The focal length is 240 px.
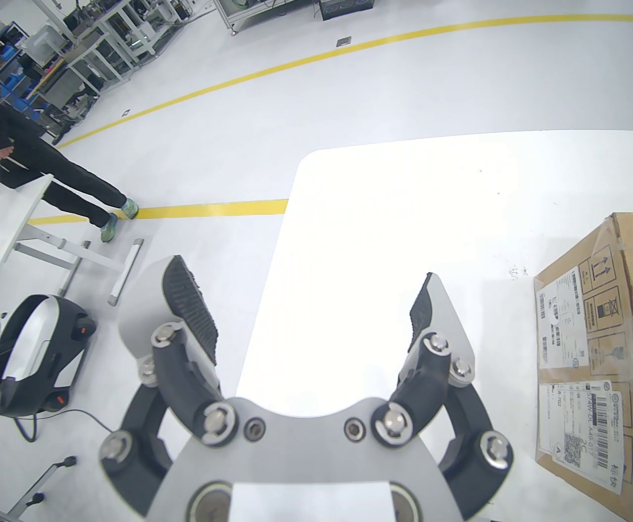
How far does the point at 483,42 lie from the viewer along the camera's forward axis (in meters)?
1.307

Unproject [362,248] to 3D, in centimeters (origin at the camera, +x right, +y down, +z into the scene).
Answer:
(9.7, -2.6, 42.3)

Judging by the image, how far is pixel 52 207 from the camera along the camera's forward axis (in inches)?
93.90

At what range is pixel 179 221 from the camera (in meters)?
1.566

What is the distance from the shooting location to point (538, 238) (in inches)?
13.17

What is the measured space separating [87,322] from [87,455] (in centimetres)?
73.0

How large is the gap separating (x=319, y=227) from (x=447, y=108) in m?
1.284

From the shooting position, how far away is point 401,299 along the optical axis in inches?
14.52

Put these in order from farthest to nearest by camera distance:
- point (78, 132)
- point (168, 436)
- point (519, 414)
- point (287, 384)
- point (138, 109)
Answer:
point (78, 132)
point (138, 109)
point (168, 436)
point (287, 384)
point (519, 414)

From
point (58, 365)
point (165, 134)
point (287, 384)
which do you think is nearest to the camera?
point (287, 384)

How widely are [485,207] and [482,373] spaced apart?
0.258 m

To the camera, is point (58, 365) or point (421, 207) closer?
point (421, 207)

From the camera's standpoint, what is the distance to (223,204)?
4.883 feet

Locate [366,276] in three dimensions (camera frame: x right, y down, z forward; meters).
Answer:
(0.100, 0.023, 0.401)

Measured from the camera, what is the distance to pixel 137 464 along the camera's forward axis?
0.060 m

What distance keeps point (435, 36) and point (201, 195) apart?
6.298 ft

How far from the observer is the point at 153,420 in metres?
0.076

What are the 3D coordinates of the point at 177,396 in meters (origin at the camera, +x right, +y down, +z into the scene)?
(-0.038, 0.039, 0.067)

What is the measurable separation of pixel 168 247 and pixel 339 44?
200.6 centimetres

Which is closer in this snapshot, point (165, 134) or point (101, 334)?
point (101, 334)

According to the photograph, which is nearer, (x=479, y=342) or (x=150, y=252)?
(x=479, y=342)

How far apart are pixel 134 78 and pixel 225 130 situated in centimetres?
285.9

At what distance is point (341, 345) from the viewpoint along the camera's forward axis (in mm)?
372
